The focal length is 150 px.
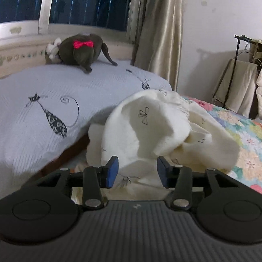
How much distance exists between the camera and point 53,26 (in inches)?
17.30

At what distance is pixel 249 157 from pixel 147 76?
471mm

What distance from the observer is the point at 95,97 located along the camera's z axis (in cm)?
31.5

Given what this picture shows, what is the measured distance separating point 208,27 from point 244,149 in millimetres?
1151

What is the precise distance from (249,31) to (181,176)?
149.9cm

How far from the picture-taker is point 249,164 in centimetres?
36.5

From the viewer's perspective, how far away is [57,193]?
63 millimetres

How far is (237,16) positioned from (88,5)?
1233 millimetres

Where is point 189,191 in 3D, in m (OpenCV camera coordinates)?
(0.029, 0.031, 0.068)

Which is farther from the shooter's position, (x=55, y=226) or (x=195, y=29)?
(x=195, y=29)

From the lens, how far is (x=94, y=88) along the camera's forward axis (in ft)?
1.087

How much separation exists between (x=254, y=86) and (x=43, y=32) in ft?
3.914

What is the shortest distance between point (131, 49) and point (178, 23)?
391 mm

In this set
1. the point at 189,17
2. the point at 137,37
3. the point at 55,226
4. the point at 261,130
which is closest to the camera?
the point at 55,226

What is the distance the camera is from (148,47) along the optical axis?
77.4 cm

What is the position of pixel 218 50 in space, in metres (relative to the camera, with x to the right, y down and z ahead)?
(0.768, -0.703, 1.022)

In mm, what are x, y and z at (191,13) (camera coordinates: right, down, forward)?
(539, -1067, 972)

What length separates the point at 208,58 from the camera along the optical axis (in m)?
1.101

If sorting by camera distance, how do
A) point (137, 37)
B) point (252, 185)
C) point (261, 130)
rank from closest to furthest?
1. point (252, 185)
2. point (261, 130)
3. point (137, 37)

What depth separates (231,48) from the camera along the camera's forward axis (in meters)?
0.948

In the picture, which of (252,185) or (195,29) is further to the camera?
(195,29)

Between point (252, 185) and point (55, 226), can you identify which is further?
point (252, 185)

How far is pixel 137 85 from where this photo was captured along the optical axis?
43.1 cm
